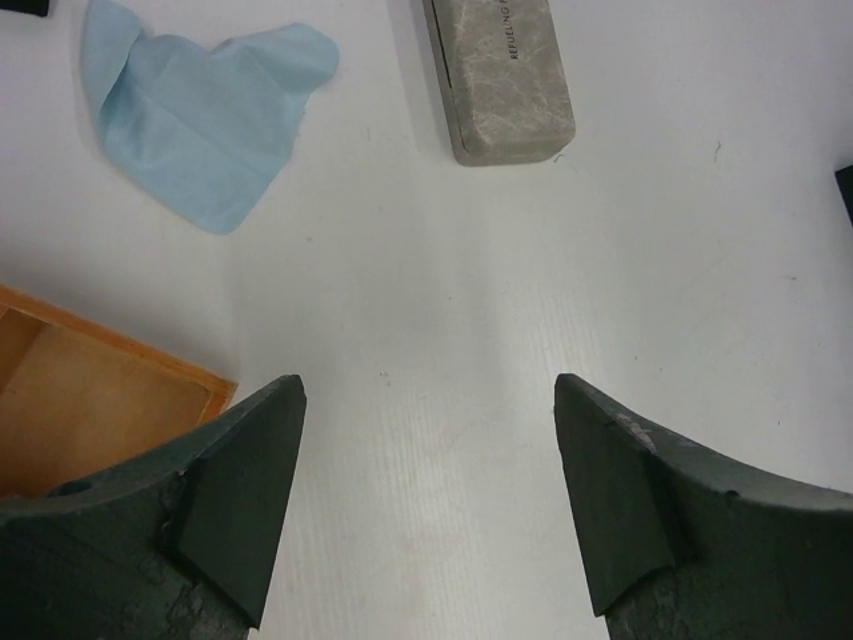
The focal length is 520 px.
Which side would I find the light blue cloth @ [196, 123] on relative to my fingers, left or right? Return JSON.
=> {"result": "left"}
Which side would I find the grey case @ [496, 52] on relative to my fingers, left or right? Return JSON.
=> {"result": "right"}
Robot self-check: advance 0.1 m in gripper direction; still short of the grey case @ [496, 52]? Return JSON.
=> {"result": true}
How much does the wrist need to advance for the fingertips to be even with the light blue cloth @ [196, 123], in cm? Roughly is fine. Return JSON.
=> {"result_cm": 16}
